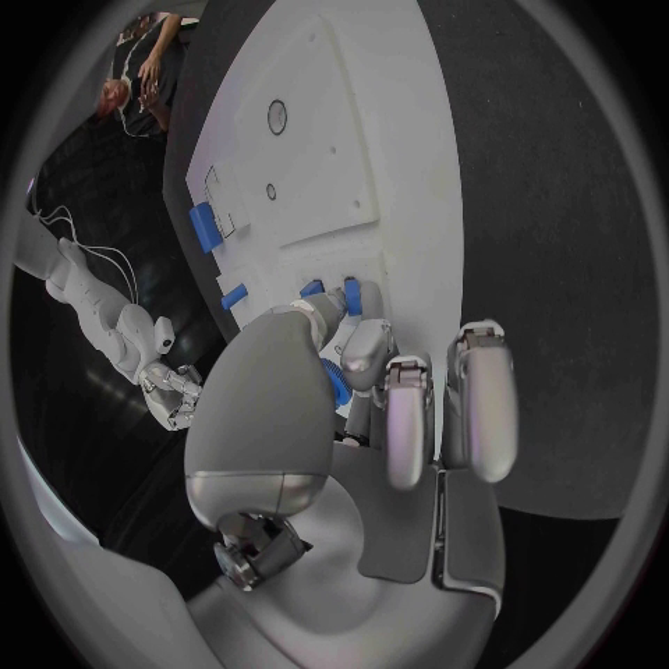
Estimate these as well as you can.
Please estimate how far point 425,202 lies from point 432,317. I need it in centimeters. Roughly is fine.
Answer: 6 centimeters
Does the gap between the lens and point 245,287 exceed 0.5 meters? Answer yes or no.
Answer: no
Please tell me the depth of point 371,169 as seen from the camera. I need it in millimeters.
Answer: 96 millimeters
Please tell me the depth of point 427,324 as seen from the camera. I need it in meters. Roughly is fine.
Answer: 0.13 meters
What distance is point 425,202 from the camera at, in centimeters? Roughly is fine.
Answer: 9 centimeters
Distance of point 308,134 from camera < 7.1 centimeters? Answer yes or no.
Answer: no
